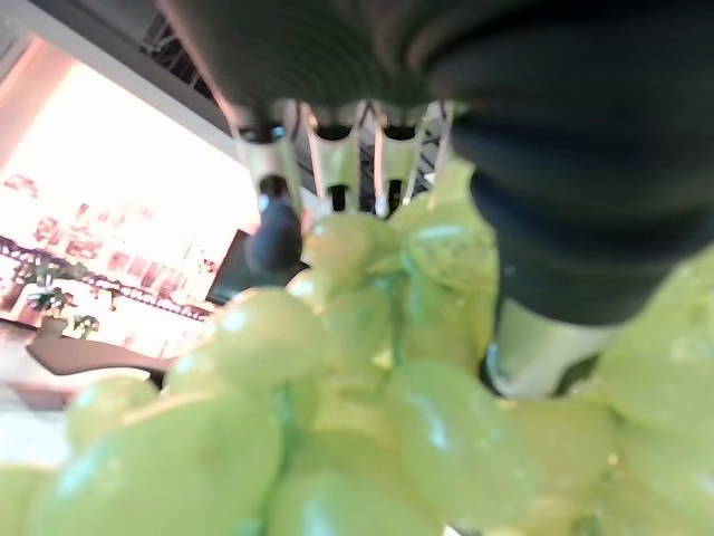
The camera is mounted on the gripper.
Which one is more distant from the lens: the spot at pixel <275, 199> or the spot at pixel <473, 436>?
A. the spot at pixel <473, 436>
B. the spot at pixel <275, 199>
B
Which one is more distant from the lens: the spot at pixel <461, 515> or the spot at pixel <469, 237>?
A. the spot at pixel <469, 237>
B. the spot at pixel <461, 515>
A
Determine whether the spot at pixel <685, 354> is located at a distance greater than 0.04 m from the camera.
A. No
B. Yes
B
Under 0.14 m from the camera, the spot at pixel <465, 455>?
A. Yes
B. No
A
For the log: distance between the spot at pixel <473, 436> and the spot at pixel <461, 515> in metres?
0.013 m
